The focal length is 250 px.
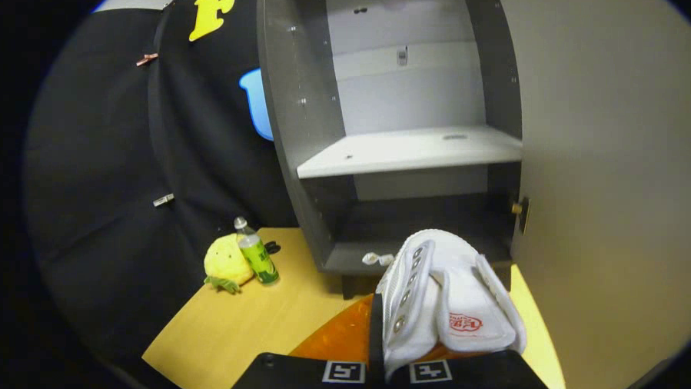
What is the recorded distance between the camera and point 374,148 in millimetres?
413

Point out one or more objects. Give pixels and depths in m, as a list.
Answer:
- pale shelf [407,150]: 0.365 m
- open cabinet [392,96]: 0.543 m
- light wooden table [246,334]: 0.434 m
- small grey shoe cabinet [292,96]: 0.362 m
- green bottle [255,251]: 0.547 m
- yellow plush toy [227,263]: 0.576 m

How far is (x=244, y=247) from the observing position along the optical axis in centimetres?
53.9

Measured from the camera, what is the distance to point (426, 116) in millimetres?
543

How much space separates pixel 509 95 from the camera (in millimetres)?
314

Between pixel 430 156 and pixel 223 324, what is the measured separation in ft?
1.95

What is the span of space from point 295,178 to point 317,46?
334 mm

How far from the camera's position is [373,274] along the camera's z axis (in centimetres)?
41.1

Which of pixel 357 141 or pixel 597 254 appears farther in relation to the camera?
pixel 357 141

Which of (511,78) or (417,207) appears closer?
(511,78)

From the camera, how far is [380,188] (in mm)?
647

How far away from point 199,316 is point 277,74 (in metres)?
0.64

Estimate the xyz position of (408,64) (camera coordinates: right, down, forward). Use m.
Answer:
(0.132, -0.347, 0.497)

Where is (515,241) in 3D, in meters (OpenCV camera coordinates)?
(0.258, 0.087, 0.319)

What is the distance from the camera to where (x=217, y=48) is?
659 mm

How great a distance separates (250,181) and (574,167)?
0.87m

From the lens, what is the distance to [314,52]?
435 mm

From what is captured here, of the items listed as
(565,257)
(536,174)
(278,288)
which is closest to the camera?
(565,257)
